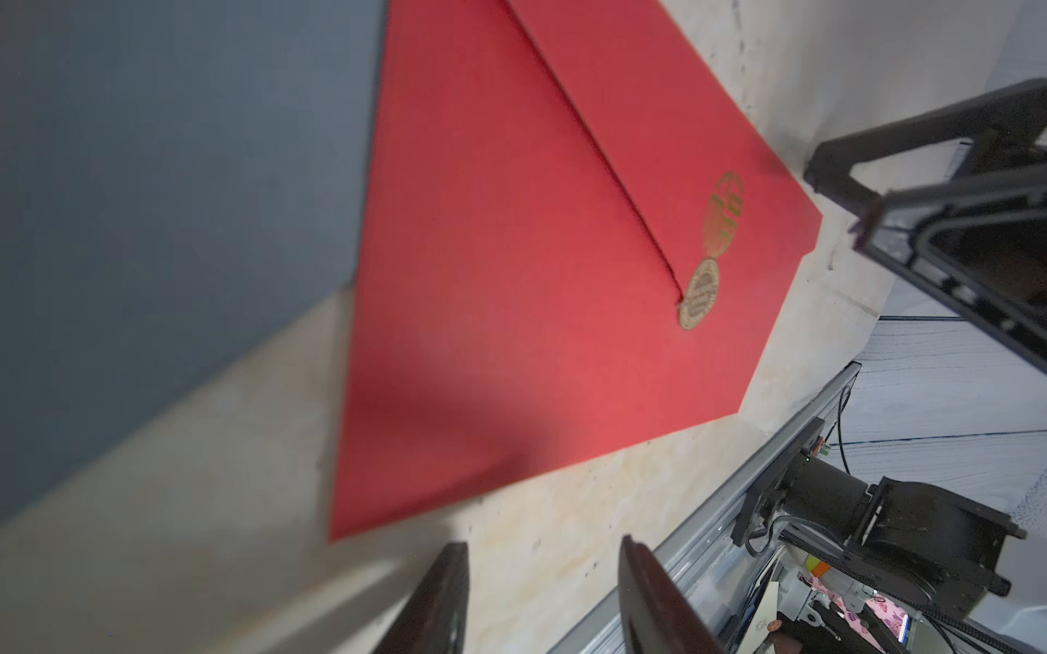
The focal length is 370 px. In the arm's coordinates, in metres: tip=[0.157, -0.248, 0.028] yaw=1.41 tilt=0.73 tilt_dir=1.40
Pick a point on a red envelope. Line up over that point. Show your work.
Red envelope: at (572, 167)
Going straight down, the gripper lands at: (503, 517)
Error right in the picture ≈ 0.021 m
Error up in the picture ≈ 0.085 m
Picture right, in the arm's axes = (cos(yaw), sin(yaw)) = (cos(1.41), sin(1.41)) = (0.160, 0.987)
Picture up, in the arm's axes = (-sin(yaw), cos(yaw)) = (-0.987, 0.160)
Move = error right × picture right + error up × picture up = 0.021 × (0.160, 0.987) + 0.085 × (-0.987, 0.160) = (-0.081, 0.034) m
Goal = tip + move = (0.157, -0.248) + (-0.081, 0.034) = (0.076, -0.214) m
Distance to move = √((-0.081)² + 0.034²) = 0.088 m
Lined up before the move (within 0.02 m)? 0.088 ≥ 0.02, so no
